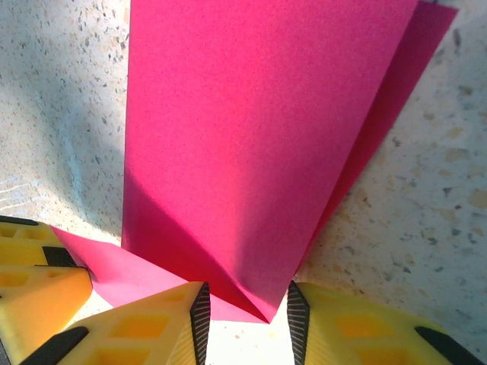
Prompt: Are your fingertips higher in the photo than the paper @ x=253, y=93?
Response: no

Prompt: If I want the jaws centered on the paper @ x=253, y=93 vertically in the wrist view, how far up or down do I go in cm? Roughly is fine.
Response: up by 6 cm

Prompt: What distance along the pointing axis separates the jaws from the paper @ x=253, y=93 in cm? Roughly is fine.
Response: 2 cm

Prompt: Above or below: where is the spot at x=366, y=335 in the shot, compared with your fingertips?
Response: below

